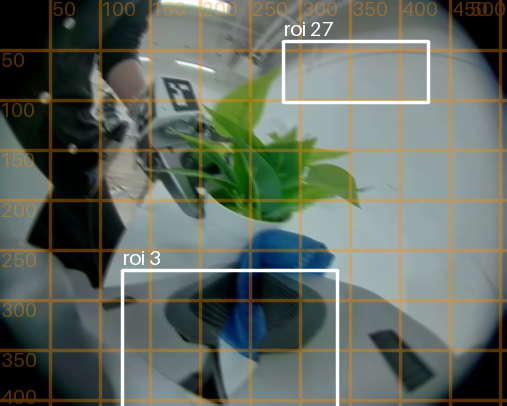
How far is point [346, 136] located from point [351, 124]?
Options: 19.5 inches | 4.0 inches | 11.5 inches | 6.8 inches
4.0 inches
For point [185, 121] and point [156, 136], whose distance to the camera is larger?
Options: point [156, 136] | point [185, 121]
point [185, 121]
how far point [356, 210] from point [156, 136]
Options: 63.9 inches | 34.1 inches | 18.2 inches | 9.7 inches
34.1 inches
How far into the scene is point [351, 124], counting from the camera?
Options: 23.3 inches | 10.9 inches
23.3 inches
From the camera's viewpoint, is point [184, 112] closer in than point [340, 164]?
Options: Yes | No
Yes
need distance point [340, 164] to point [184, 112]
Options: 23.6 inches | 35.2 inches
35.2 inches
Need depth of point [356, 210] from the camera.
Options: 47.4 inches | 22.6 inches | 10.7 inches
22.6 inches
